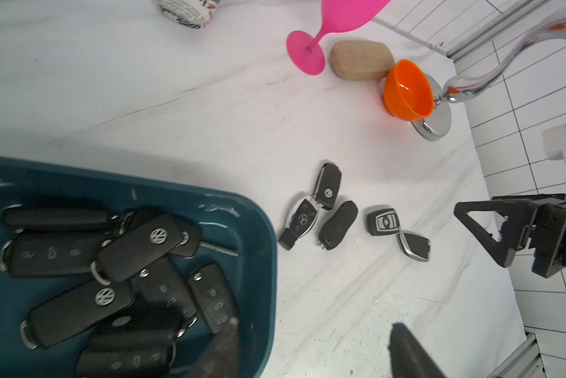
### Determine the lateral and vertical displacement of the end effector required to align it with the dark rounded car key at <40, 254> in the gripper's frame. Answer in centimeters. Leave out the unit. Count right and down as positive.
(-20.2, 4.5)

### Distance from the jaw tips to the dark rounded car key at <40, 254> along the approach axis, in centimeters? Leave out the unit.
9.4

